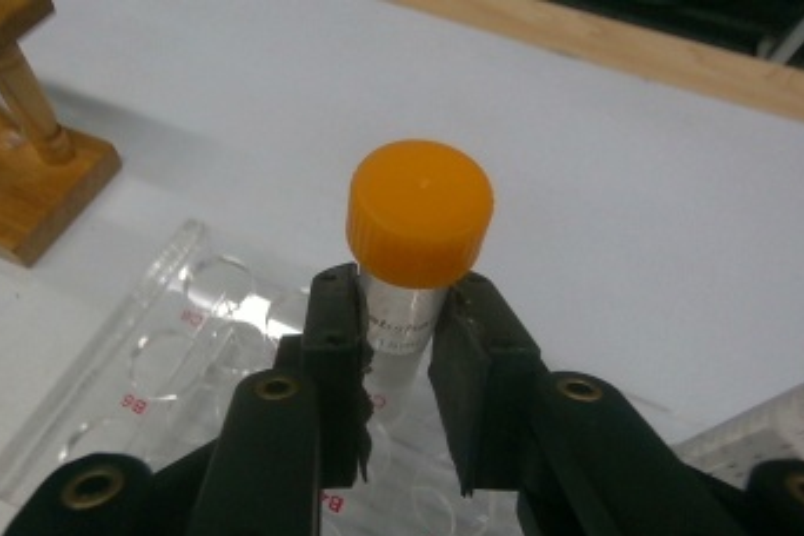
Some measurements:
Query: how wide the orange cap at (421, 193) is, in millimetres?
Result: 19 mm or so.
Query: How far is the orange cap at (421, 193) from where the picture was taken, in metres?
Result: Somewhere near 0.071 m.
